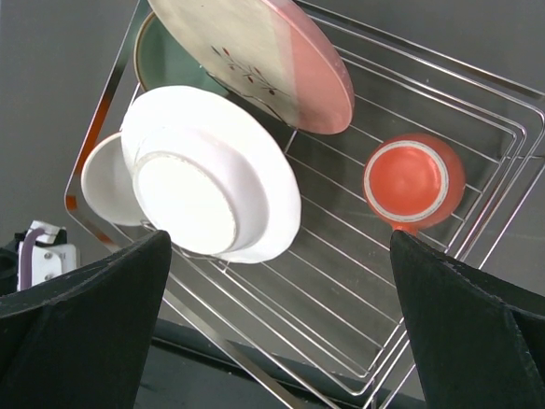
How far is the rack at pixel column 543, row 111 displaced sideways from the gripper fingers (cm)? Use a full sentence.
The horizontal offset in the image from the tool tip to the rack at pixel column 543, row 111 is 23.7 cm to the right.

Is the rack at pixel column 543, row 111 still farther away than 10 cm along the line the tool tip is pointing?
yes

